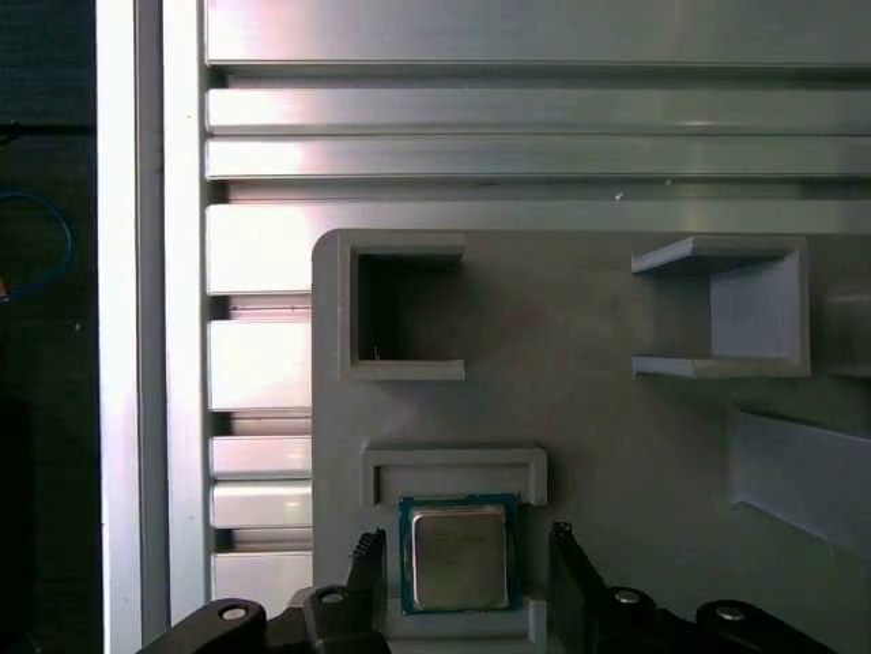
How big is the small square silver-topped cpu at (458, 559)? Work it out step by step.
Actual span ≈ 3.2 cm
Endpoints: (457, 506), (460, 609)
Span in pixels = √((460 − 457)² + (609 − 506)²) = 103 px
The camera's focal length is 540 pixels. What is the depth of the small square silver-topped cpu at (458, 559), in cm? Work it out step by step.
Distance = focal length × actual span / span in pixels = 540 × 3.2 / 103 = 16.8 cm
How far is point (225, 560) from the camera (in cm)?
18.2
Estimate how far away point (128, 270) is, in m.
0.182
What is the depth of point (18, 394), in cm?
100.8
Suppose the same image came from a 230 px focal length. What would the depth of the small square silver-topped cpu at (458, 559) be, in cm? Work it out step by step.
Distance = focal length × actual span / span in pixels = 230 × 3.2 / 103 = 7.1 cm
